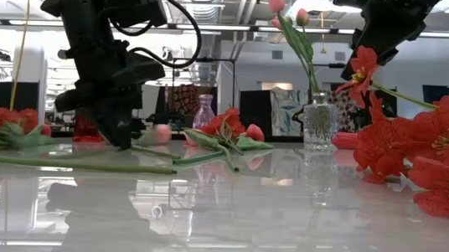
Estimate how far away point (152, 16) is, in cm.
34.8
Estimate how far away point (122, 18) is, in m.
0.343
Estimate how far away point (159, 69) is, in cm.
32.1
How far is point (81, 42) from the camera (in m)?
0.329
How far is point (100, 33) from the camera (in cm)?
34.4
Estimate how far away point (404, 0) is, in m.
0.282
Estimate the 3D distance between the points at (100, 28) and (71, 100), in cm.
13.4
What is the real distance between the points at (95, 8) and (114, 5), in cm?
3.0
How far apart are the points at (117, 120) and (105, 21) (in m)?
0.130
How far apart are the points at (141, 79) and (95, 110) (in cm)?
10.4
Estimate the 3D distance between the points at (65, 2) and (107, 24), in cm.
5.3
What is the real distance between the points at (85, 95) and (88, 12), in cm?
10.5
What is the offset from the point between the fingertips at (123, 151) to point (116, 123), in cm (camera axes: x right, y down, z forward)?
-0.2, -3.9, -2.2
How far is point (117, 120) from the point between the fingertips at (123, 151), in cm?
4.5
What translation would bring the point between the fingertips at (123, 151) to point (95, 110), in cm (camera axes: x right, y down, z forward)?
-3.4, -5.5, -1.1
